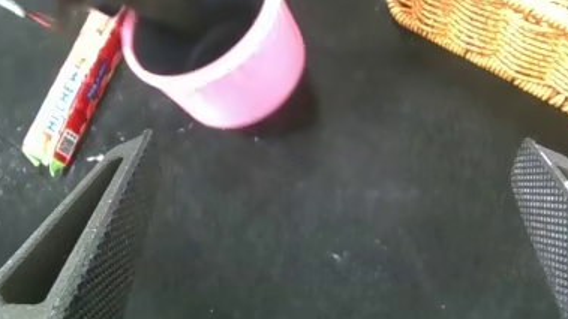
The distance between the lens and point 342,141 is 29.3 centimeters.
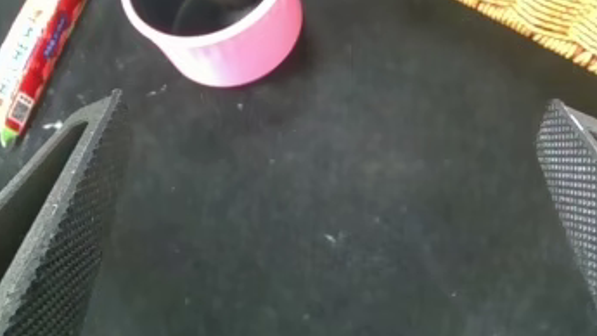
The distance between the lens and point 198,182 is 29.7 centimeters.
